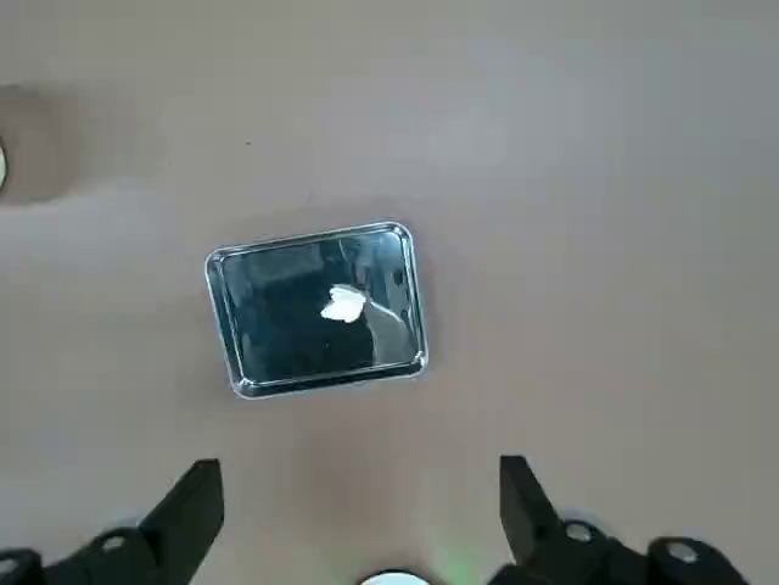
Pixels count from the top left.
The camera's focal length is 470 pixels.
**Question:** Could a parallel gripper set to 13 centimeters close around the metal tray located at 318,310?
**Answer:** Nope.

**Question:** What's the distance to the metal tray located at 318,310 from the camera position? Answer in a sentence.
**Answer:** I'd estimate 62.0 centimeters.

